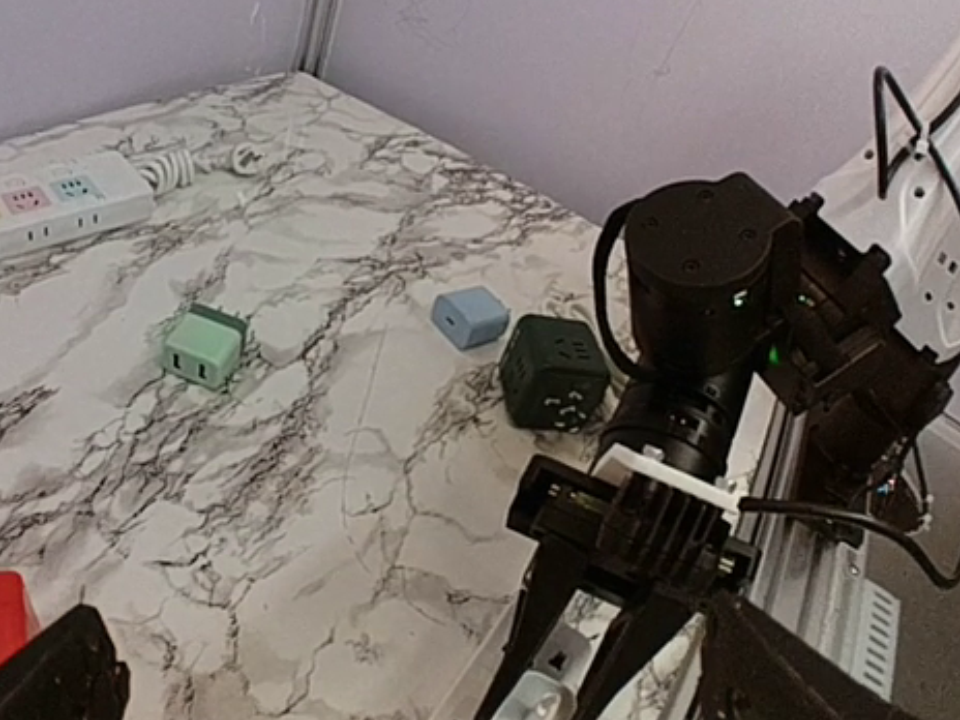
- Sideways adjustment for the dark green cube?
- Right 3.7 in.
- the depth at the blue adapter?
- 19.8 in.
- How far is the blue adapter laterally from where the fingertips are?
- Right 1.8 in.
- How far into the scene is the dark green cube, counting from the camera?
- 17.1 in.
